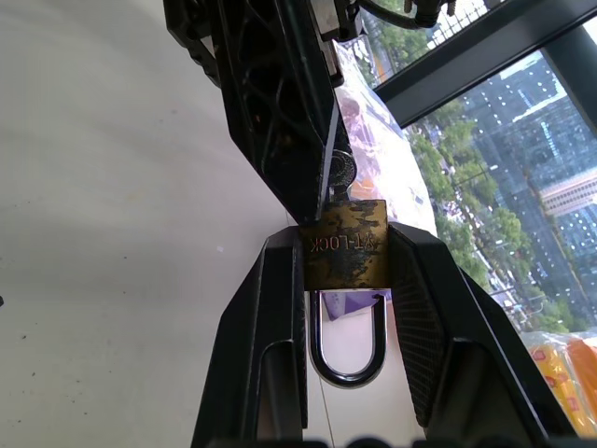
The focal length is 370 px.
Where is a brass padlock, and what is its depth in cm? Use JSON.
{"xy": [345, 246], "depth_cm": 9.6}
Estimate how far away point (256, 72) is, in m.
0.09
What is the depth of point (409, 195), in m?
0.39
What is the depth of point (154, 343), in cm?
21.1
